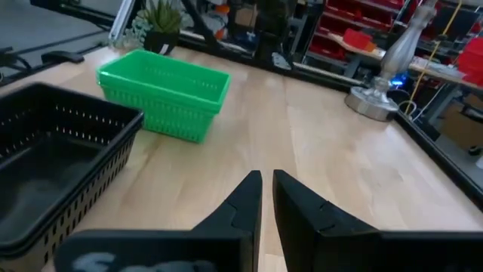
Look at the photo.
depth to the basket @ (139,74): 0.371 m.
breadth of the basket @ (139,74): 0.142 m.
